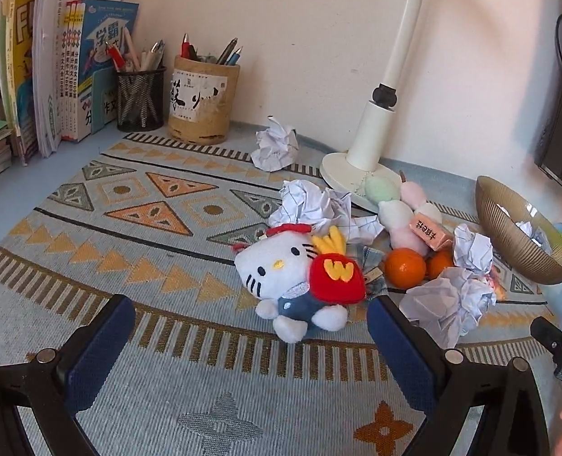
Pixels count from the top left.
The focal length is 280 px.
Please tell me the depth of the pen holders at pixel (x=202, y=95) as seen from the camera. (Unit: cm) Answer: 32.5
Please tell me the depth of the surface at (x=93, y=24) as seen from the camera. (Unit: cm) Answer: 22.2
Please tell me the depth of the patterned mat at pixel (x=170, y=203) as seen from the camera. (Unit: cm) Answer: 25.3
Please tell me the depth of the surface at (x=58, y=341) as seen from the camera. (Unit: cm) Answer: 11.8
Please tell me the depth of the surface at (x=121, y=166) as seen from the camera. (Unit: cm) Answer: 28.3
Please tell me the depth of the surface at (x=355, y=17) as seen from the camera. (Unit: cm) Answer: 32.8
Tell me which of the surface at (x=69, y=292) and the surface at (x=415, y=341) is more distant from the lens. Answer: surface at (x=69, y=292)
Work out how far the surface at (x=328, y=390) is from the camera's viewpoint. (Unit: cm) Answer: 15.0
